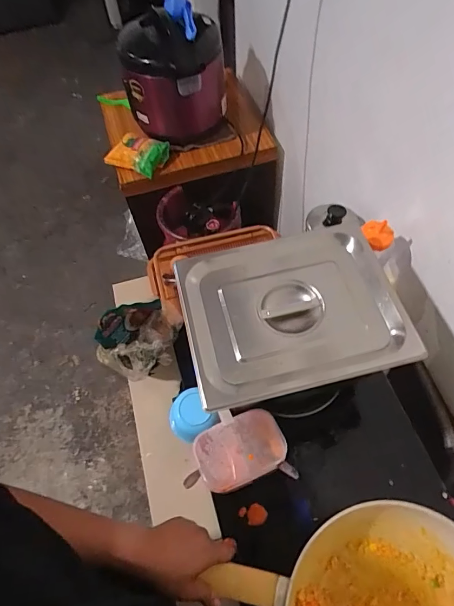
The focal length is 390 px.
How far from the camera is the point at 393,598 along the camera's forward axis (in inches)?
20.00

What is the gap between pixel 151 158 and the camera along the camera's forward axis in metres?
1.212

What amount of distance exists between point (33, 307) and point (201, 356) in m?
1.380

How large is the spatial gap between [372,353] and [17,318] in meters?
1.524

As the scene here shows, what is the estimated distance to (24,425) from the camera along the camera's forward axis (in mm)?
1408

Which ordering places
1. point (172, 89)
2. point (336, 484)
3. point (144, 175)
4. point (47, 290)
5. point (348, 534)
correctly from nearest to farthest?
point (348, 534) → point (336, 484) → point (172, 89) → point (144, 175) → point (47, 290)

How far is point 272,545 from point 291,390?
268 millimetres

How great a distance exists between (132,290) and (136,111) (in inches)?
24.57

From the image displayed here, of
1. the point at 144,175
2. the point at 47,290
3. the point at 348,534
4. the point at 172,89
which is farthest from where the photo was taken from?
the point at 47,290

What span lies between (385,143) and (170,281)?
0.625 m

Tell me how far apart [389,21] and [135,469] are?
4.755ft

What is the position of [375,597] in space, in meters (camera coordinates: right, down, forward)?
(0.204, 0.403, 0.510)

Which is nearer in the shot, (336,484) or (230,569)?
(230,569)

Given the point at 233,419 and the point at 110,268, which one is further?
the point at 110,268

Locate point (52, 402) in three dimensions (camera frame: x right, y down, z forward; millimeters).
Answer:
(-643, 367, 1445)

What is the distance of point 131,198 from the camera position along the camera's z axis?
51.11 inches

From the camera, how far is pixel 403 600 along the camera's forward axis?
0.506 metres

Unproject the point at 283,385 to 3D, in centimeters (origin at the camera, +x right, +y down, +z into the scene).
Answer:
(7.9, 11.5, 53.4)

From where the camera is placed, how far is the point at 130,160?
121.8 centimetres

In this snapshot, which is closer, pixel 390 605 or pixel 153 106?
pixel 390 605

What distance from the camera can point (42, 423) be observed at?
1411 millimetres

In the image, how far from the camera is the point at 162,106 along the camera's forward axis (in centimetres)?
117.1

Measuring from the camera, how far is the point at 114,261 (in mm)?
1797
